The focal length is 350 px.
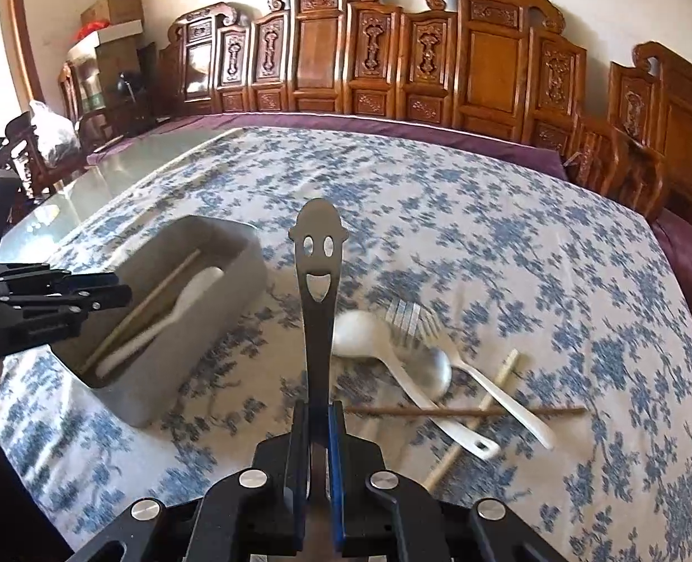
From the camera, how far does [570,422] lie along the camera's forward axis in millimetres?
218

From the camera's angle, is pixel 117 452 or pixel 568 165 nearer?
pixel 117 452

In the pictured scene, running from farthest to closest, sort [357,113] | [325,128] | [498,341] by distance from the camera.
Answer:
[357,113]
[325,128]
[498,341]

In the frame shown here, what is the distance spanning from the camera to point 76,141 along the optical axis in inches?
53.98

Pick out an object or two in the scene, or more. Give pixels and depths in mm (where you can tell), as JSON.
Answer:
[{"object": "smiley-face handle", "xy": [316, 287]}, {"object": "box", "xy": [219, 308], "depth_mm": 276}]

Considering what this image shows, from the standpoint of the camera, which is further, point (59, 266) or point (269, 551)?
point (59, 266)

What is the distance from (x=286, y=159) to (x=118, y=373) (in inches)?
18.82

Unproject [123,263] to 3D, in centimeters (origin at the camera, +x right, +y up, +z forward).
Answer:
(-22.1, 2.4, 29.5)

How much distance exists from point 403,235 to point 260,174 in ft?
0.96

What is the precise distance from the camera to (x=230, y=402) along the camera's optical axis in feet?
0.79

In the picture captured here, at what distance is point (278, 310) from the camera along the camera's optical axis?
12.41 inches

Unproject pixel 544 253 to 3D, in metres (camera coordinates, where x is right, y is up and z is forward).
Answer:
(0.252, 0.043, 0.388)

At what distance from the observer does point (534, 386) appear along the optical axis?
0.25 metres

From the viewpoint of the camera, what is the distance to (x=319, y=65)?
4.195 ft

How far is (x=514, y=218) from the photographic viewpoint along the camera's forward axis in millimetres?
450

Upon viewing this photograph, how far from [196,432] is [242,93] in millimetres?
1678

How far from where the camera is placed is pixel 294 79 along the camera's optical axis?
1.35 meters

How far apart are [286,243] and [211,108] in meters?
1.60
